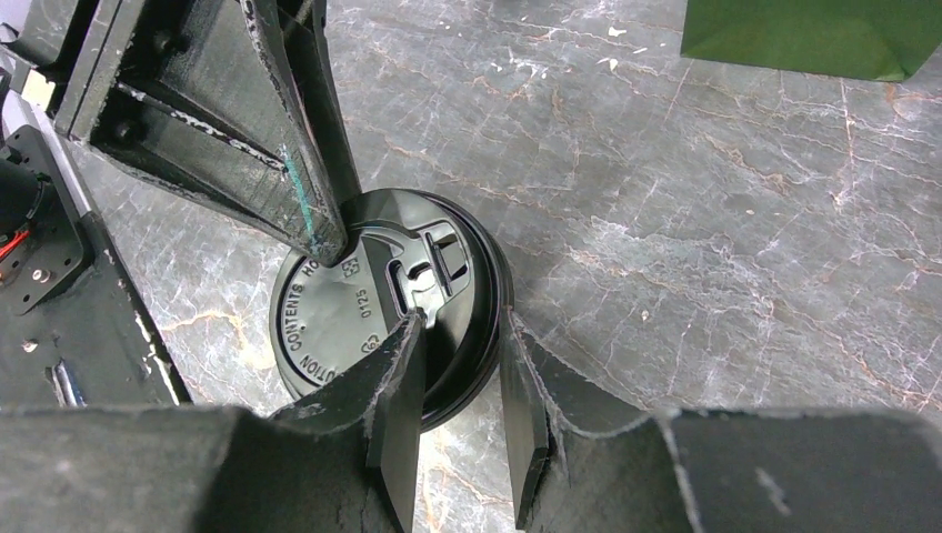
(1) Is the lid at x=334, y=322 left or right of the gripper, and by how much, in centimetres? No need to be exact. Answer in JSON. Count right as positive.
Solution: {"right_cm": -5}
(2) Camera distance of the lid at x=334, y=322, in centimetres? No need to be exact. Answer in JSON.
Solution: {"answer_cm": 17}
